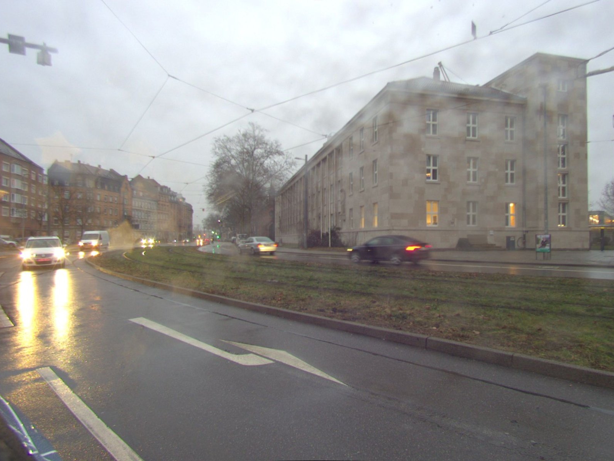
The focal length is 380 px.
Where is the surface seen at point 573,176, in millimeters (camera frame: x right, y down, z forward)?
(21780, -4275, 30515)

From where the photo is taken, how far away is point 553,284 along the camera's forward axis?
425 inches

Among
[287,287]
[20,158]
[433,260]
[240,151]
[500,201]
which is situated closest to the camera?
[287,287]

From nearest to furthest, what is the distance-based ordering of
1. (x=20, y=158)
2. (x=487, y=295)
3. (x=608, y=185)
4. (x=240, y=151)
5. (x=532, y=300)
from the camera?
(x=532, y=300) < (x=487, y=295) < (x=240, y=151) < (x=608, y=185) < (x=20, y=158)

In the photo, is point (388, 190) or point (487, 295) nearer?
point (487, 295)

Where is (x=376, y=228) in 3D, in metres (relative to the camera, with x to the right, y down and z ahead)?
(5.72, -0.15, 31.13)

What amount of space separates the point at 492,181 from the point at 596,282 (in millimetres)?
21483

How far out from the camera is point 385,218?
2957 cm

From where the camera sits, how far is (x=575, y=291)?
29.5 feet

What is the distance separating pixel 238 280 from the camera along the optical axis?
1236 centimetres

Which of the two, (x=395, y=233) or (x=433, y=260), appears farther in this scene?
(x=395, y=233)

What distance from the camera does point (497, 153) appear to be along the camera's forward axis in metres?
30.9

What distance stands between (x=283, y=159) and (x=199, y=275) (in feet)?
133

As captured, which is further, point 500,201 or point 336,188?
point 336,188

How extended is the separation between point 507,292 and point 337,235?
28304 millimetres

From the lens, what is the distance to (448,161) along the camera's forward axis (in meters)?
29.9

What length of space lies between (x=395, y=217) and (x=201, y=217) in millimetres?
38529

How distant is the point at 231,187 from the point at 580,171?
1727 inches

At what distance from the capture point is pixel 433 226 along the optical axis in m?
29.7

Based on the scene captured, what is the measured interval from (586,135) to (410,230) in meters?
17.2

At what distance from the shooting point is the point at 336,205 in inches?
1728

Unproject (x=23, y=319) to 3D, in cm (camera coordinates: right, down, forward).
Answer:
(-515, 158, 718)

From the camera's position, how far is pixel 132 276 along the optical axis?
44.0 ft
